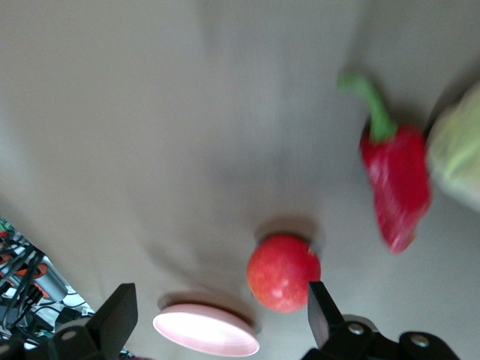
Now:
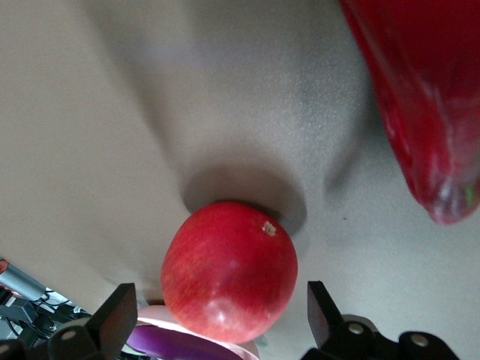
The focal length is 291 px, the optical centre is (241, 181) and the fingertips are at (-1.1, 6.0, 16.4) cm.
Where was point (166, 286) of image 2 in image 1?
[257, 279]
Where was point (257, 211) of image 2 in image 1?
[302, 238]
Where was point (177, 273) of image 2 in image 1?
[267, 272]
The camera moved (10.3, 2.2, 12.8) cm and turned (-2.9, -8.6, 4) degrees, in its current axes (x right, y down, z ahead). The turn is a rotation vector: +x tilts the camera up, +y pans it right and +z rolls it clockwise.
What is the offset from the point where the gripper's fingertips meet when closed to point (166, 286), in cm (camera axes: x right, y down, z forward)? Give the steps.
Match in image 1: (257, 279)
Lens distortion: small
Without the rotation = (257, 279) rotated by (2.9, 8.6, -4) degrees = (307, 262)
Parallax in x = 307 - 166 = 141 px
Pixels from centre = 307 - 241 = 66 px
Depth = (focal length · move right - pixels from centre · move ahead) / parallax = (291 · 10.3 - 66 · 12.8) / 141 = (2997.3 - 844.8) / 141 = 2152.5 / 141 = 15.3 cm
Right of the camera = (x - centre x) · depth / focal length = (166 - 241) · 15.3 / 291 = -3.9 cm
Down from the camera = (y - centre y) · depth / focal length = (286 - 181) · 15.3 / 291 = 5.5 cm
From the fingertips = (right, down, depth) - fingertips = (-3.9, 5.5, 15.3) - (-1.1, 6.0, 16.4) = (-2.8, -0.5, -1.1) cm
Between the fingers? maybe
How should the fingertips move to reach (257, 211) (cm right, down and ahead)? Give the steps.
Match in image 1: (302, 238)
Lens distortion: small
Without the rotation = (302, 238) rotated by (2.9, 8.6, -4) degrees = (352, 219)
Parallax in x = 352 - 257 = 95 px
Pixels from centre = 352 - 241 = 111 px
Depth = (focal length · move right - pixels from centre · move ahead) / parallax = (291 · 10.3 - 111 · 12.8) / 95 = (2997.3 - 1420.8) / 95 = 1576.5 / 95 = 16.6 cm
Right of the camera = (x - centre x) · depth / focal length = (257 - 241) · 16.6 / 291 = 0.9 cm
Down from the camera = (y - centre y) · depth / focal length = (211 - 181) · 16.6 / 291 = 1.7 cm
From the fingertips = (right, down, depth) - fingertips = (0.9, 1.7, 16.6) - (-1.1, 6.0, 16.4) = (2.0, -4.3, 0.2) cm
Between the fingers? no
